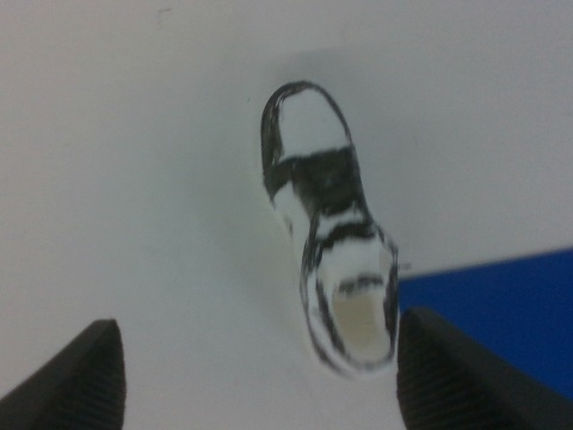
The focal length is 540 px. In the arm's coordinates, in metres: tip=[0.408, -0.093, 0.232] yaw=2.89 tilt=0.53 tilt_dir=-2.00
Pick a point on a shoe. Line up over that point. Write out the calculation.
Shoe: pixel (345, 250)
Where the gripper would land: (228, 315)
Gap right in the picture ≈ 0.051 m
Gap up in the picture ≈ 0.029 m
Picture right, in the arm's axes = (cos(yaw), sin(yaw)) = (cos(2.89), sin(2.89)) = (-0.969, 0.249)
Picture up, in the arm's axes = (-sin(yaw), cos(yaw)) = (-0.249, -0.969)
Move = gap right × picture right + gap up × picture up = 0.051 × (-0.969, 0.249) + 0.029 × (-0.249, -0.969) = (-0.057, -0.015) m
Target = tip + move = (0.408, -0.093) + (-0.057, -0.015) = (0.351, -0.108) m
Distance to move = √((-0.057)² + (-0.015)²) = 0.059 m
Lined up to begin with (within 0.02 m)? 0.059 ≥ 0.02, so no
